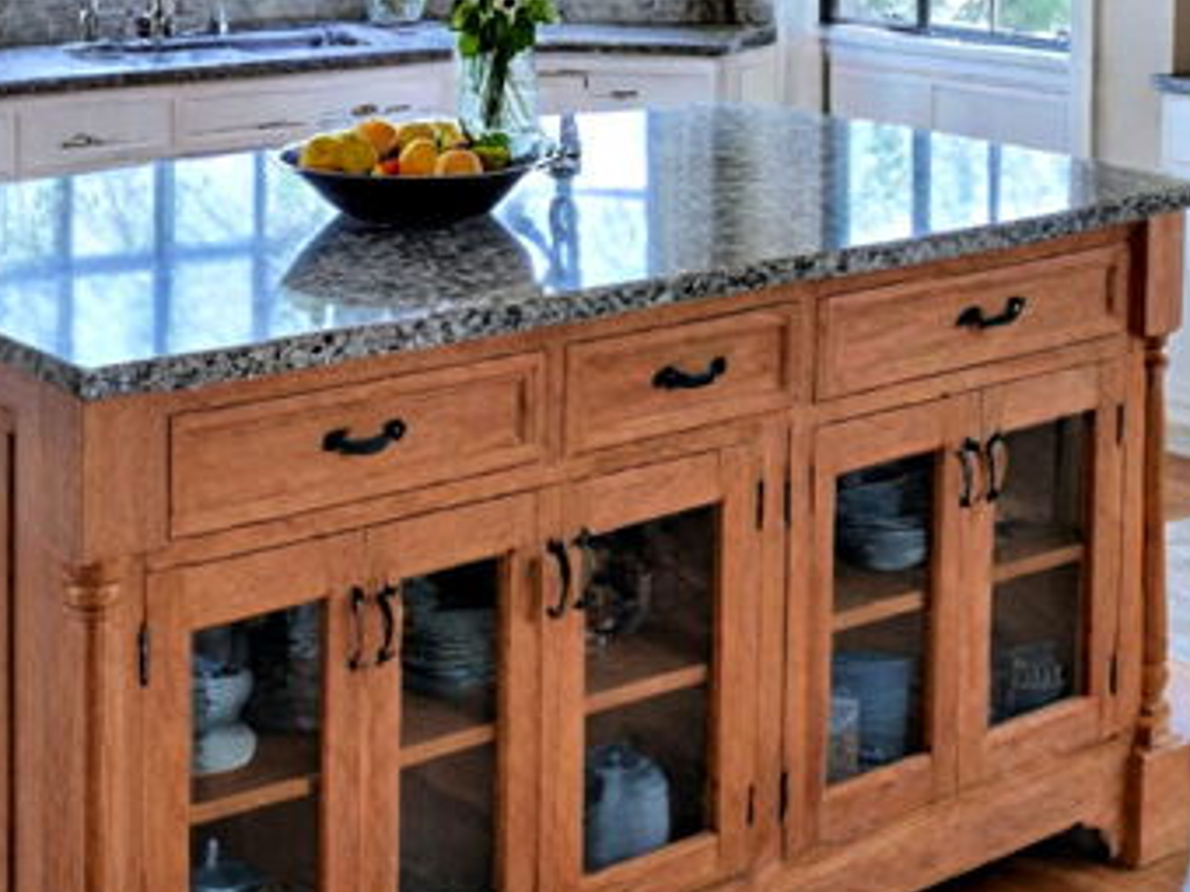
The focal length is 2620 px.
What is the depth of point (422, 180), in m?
3.359
